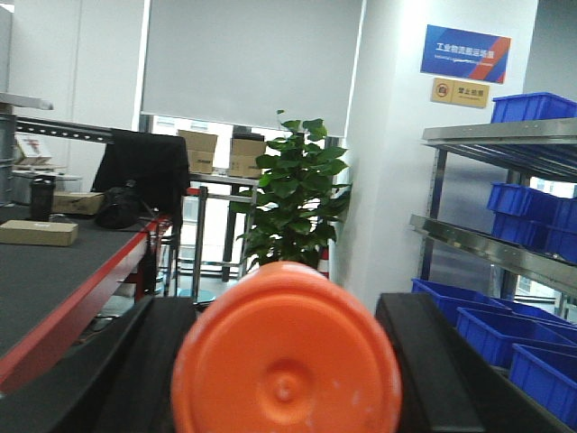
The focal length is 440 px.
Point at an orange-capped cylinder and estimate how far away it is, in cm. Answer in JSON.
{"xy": [287, 373], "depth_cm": 8.5}
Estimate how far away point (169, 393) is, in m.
0.086
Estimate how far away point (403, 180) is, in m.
2.788
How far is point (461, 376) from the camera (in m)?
0.081
